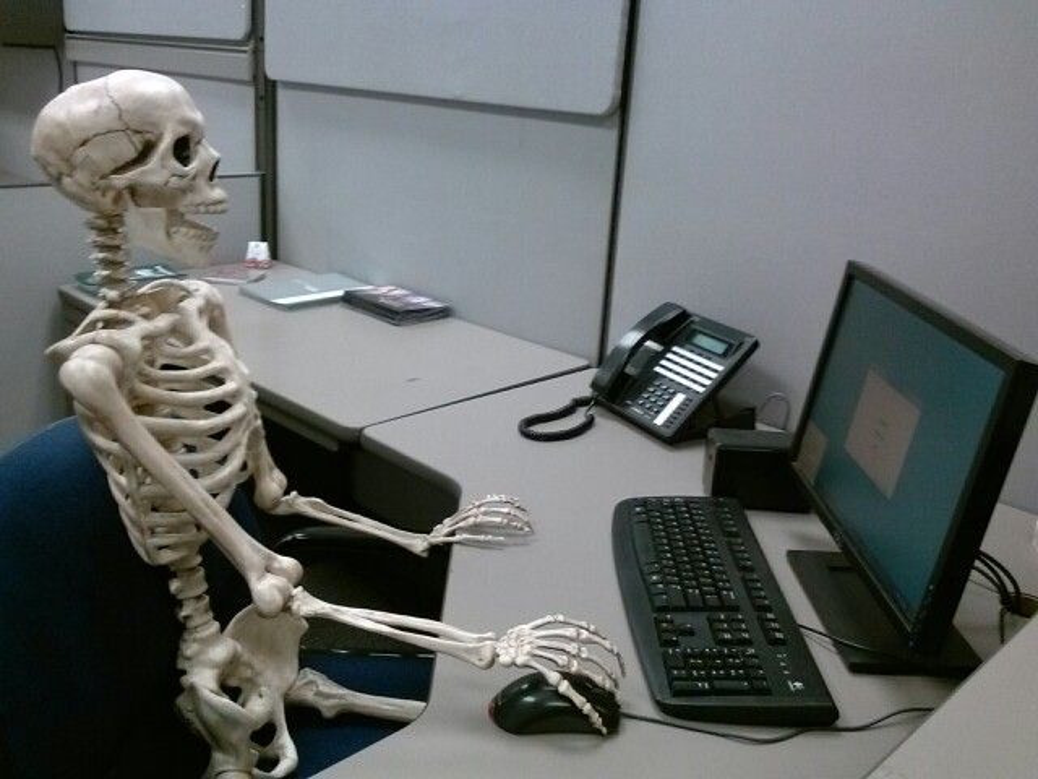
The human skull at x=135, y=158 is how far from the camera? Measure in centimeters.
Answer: The human skull at x=135, y=158 sits about 143.5cm away.
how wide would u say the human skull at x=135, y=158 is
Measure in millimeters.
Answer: roughly 145mm
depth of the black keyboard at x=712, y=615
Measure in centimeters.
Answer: Looks like 147.3cm.
